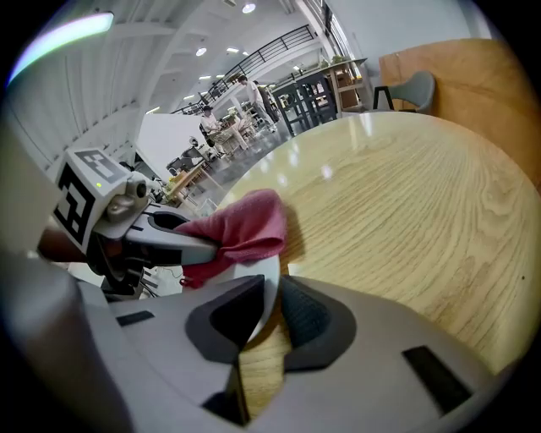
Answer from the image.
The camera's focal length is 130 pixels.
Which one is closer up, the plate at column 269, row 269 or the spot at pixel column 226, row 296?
The spot at pixel column 226, row 296 is closer to the camera.
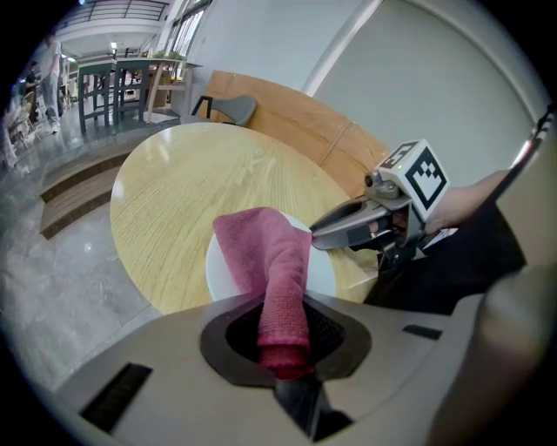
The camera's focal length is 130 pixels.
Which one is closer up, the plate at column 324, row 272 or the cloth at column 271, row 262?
The cloth is closer to the camera.
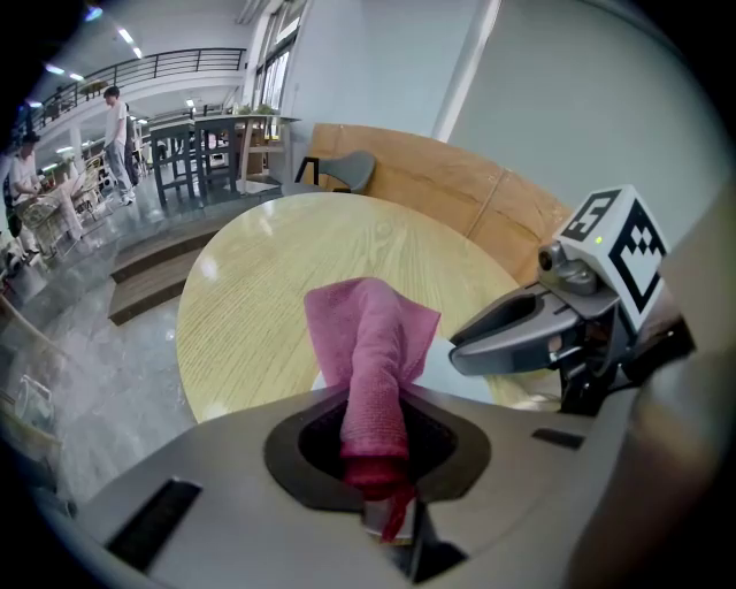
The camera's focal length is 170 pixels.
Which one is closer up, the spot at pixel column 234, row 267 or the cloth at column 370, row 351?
The cloth at column 370, row 351 is closer to the camera.
